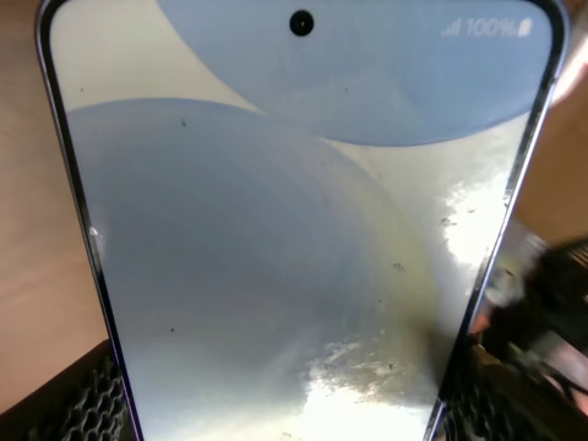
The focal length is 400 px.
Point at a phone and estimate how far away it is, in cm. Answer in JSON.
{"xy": [298, 134], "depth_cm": 6.2}
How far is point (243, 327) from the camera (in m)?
0.081
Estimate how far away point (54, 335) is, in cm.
26.7
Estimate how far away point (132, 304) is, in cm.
7.9
